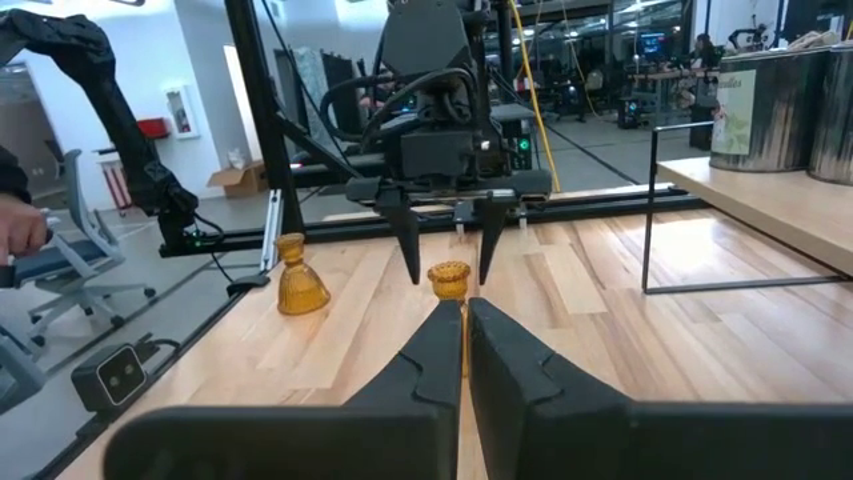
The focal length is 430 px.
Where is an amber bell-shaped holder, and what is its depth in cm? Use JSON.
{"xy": [303, 294], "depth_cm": 54.4}
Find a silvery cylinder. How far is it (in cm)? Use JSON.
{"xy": [771, 80], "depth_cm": 32.8}
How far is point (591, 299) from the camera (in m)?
0.482
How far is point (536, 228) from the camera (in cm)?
72.6
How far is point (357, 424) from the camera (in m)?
0.034
